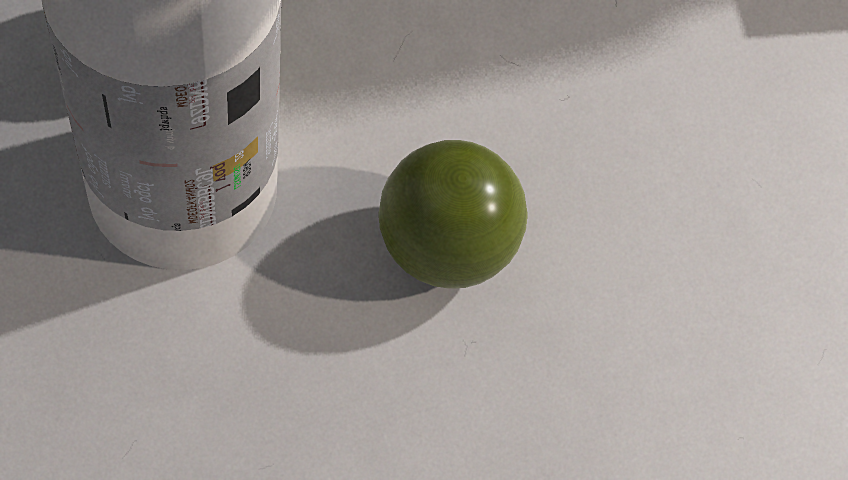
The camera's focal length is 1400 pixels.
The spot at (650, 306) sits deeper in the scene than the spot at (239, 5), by 0.177 m.
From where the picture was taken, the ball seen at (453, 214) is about 0.597 m away.
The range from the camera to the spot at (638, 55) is 0.720 m.
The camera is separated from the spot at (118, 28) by 0.472 m.
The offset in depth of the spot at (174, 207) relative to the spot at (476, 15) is -0.135 m.
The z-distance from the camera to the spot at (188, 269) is 0.641 m.
